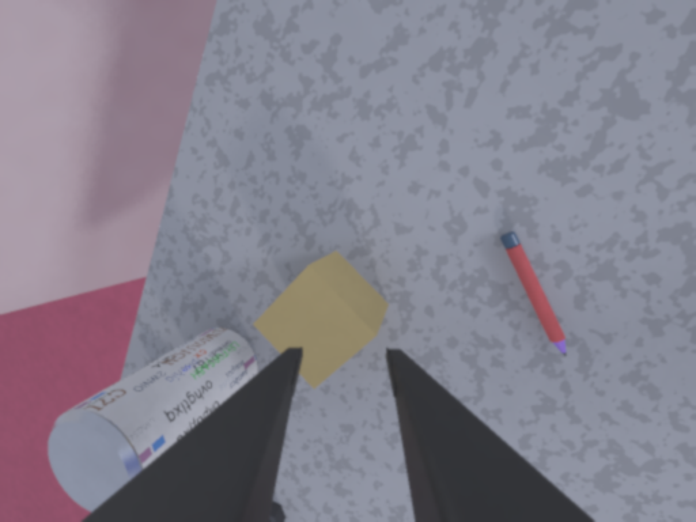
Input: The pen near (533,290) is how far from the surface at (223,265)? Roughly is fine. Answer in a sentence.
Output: The actual distance between the surface at (223,265) and the pen near (533,290) is close to 238 millimetres.
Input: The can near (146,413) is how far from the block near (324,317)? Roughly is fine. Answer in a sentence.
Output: The actual distance between the block near (324,317) and the can near (146,413) is close to 114 millimetres.
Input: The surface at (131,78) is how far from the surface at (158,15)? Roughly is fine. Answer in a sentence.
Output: The actual distance between the surface at (158,15) and the surface at (131,78) is close to 113 millimetres.
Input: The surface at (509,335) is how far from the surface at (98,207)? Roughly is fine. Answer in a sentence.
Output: The actual distance between the surface at (98,207) and the surface at (509,335) is close to 694 millimetres.
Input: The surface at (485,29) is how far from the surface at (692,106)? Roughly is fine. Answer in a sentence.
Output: The actual distance between the surface at (692,106) and the surface at (485,29) is close to 121 millimetres.
